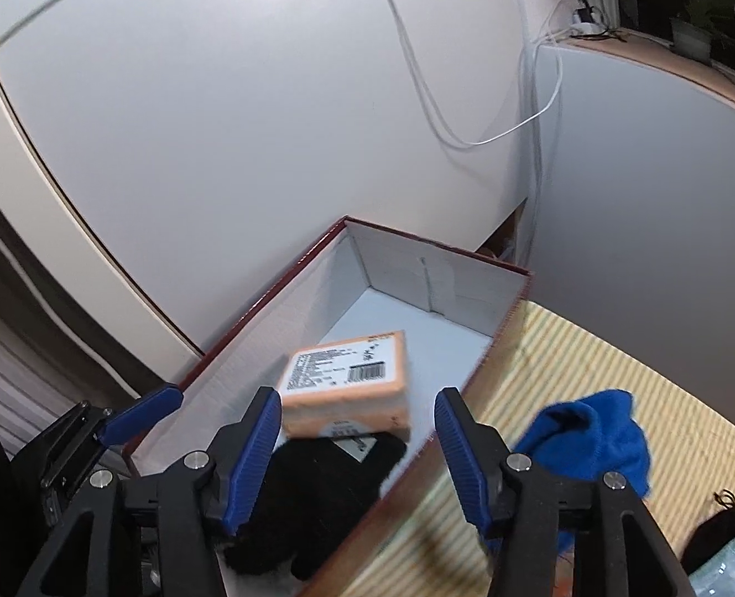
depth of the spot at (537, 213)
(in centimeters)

It's roughly 62.4 cm from the lens.

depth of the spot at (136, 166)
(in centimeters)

It's roughly 17.5 cm from the lens.

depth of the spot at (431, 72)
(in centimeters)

It's roughly 30.6 cm from the lens.

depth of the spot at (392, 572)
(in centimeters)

It's roughly 19.3 cm from the lens.

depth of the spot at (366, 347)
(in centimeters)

It's roughly 27.7 cm from the lens.

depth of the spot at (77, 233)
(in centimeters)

It's roughly 15.9 cm from the lens.

